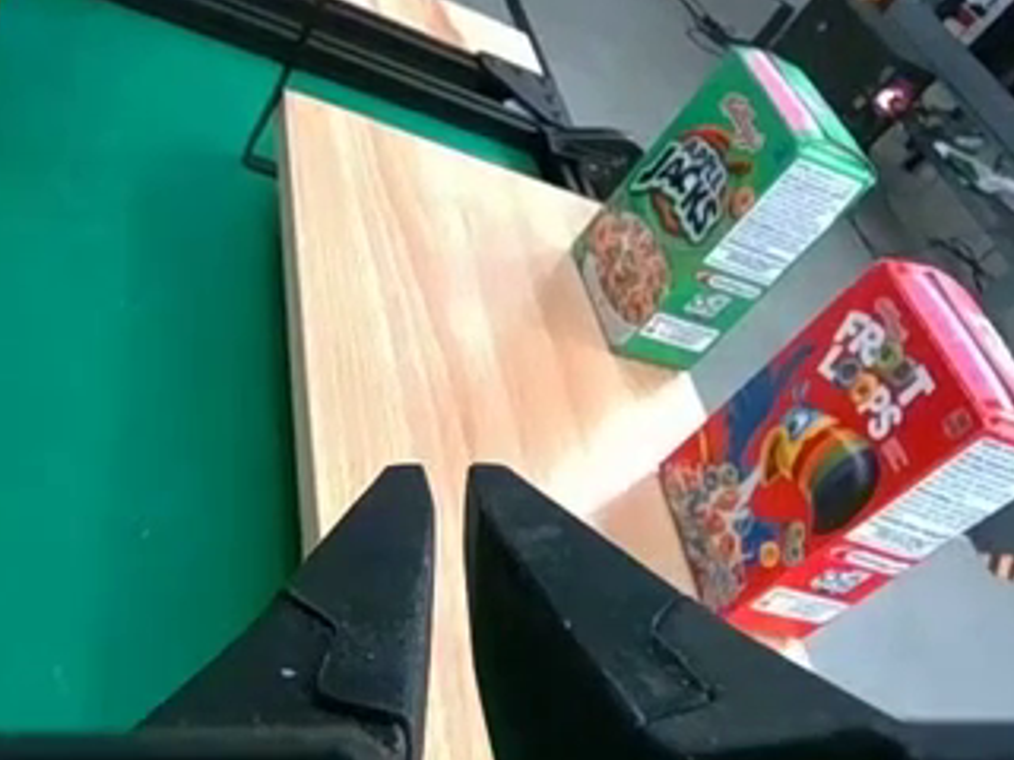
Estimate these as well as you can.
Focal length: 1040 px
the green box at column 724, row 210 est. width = 8.2cm
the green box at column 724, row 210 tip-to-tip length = 12.5cm
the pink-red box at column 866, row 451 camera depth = 32.6cm
